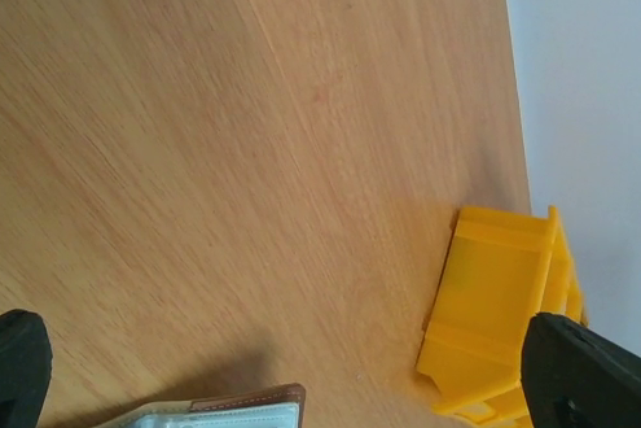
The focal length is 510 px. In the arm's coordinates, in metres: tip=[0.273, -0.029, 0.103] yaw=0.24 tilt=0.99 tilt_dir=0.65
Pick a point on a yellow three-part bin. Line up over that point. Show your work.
Yellow three-part bin: pixel (506, 322)
Spot straight below the gripper: (29, 251)
Gap right in the picture ~ 0.315 m
Gap up in the picture ~ -0.115 m
Picture right, in the arm's axes = (cos(yaw), sin(yaw)) = (cos(0.24), sin(0.24)) = (0.971, 0.238)
Picture up, in the arm's axes = (-sin(yaw), cos(yaw)) = (-0.238, 0.971)
Move = gap right * picture right + gap up * picture up = 0.315 * (0.971, 0.238) + (-0.115) * (-0.238, 0.971) = (0.333, -0.037) m
New position = tip + move = (0.273, -0.029) + (0.333, -0.037) = (0.606, -0.066) m
Length of the move = sqrt(0.333**2 + (-0.037)**2) = 0.335 m
Already lined up (within 0.02 m)? 0.335 >= 0.02, so no
